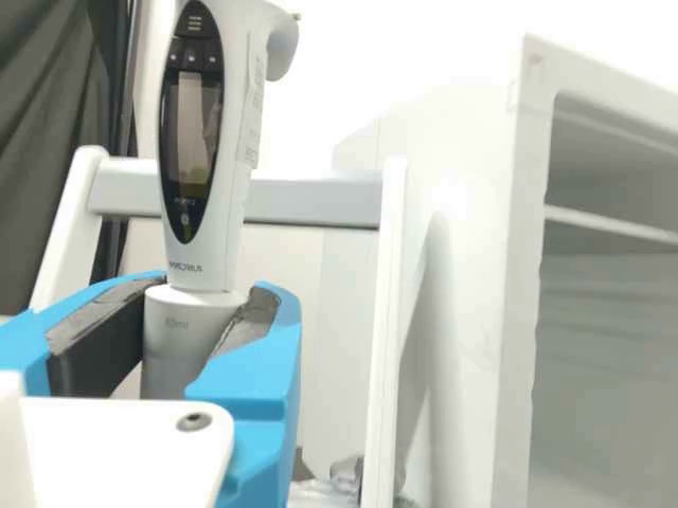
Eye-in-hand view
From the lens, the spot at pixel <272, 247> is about 119.4cm away.
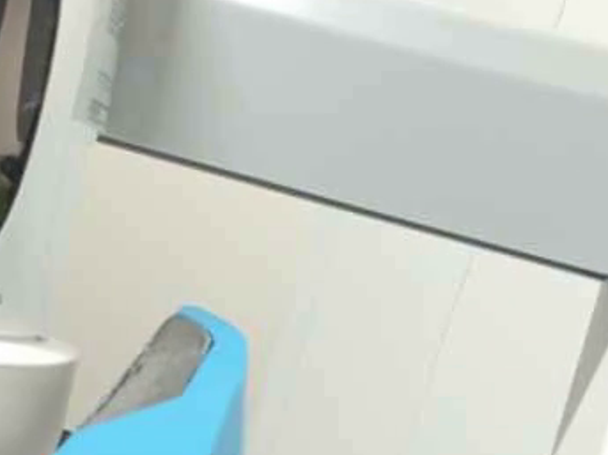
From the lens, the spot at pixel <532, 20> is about 31.5cm away.
